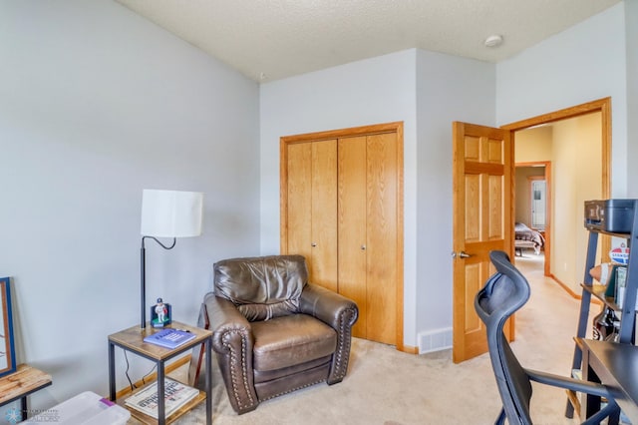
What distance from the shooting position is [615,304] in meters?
1.58

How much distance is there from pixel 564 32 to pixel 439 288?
2.28 meters

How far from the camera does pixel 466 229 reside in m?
2.60

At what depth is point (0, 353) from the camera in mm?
1455

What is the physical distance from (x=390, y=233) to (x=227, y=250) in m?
1.57

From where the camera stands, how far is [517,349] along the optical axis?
2.73 m

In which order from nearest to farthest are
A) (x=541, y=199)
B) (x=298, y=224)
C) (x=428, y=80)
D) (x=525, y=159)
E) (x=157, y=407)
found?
(x=157, y=407), (x=428, y=80), (x=298, y=224), (x=525, y=159), (x=541, y=199)

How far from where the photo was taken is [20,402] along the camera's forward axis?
5.06 ft

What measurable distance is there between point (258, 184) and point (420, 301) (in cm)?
204

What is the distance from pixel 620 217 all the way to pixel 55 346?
3.10 metres

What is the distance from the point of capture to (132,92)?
2.12 meters

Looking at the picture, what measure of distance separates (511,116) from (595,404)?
228cm

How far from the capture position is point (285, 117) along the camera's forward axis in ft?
10.8

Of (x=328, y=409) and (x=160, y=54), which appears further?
(x=160, y=54)

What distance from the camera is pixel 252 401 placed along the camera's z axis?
1909 millimetres

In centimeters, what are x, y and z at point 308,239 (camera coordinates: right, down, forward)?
(-11, 29, 323)

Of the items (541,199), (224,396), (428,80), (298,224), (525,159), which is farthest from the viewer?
(541,199)

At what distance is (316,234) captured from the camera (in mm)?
3188

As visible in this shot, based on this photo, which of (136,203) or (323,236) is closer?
(136,203)

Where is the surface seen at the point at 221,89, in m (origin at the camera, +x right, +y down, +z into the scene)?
(-0.92, -1.17, 2.89)

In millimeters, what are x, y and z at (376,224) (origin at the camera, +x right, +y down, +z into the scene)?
(542, 118, 2887)

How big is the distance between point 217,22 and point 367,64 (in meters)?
1.35

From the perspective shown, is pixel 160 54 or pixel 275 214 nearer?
pixel 160 54
